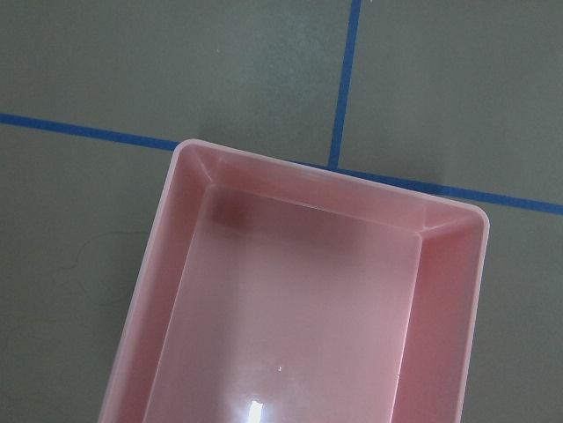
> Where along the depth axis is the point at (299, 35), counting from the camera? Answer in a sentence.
The point at (299, 35) is at a depth of 43.4 cm.
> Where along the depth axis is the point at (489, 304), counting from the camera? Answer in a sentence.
The point at (489, 304) is at a depth of 40.2 cm.
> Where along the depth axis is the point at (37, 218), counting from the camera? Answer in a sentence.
The point at (37, 218) is at a depth of 39.5 cm.
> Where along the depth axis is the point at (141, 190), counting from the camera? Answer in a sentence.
The point at (141, 190) is at a depth of 40.3 cm.
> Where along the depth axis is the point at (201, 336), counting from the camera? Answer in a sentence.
The point at (201, 336) is at a depth of 38.3 cm.
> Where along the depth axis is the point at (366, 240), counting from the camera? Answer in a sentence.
The point at (366, 240) is at a depth of 40.3 cm.
